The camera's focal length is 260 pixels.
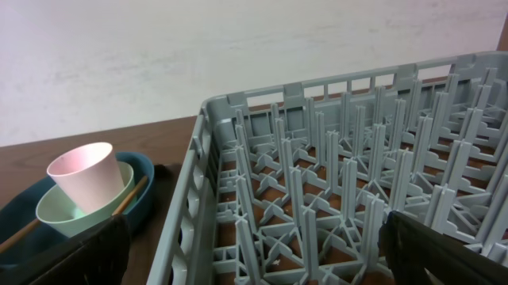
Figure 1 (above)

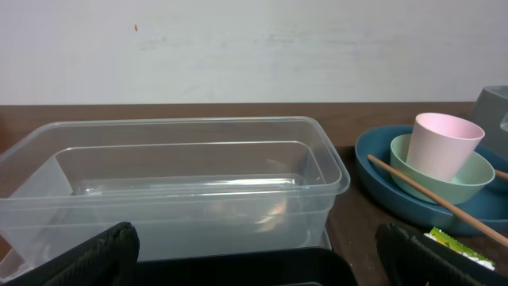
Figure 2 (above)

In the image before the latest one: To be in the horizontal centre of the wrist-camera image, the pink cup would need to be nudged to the right.
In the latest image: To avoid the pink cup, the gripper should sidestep left.
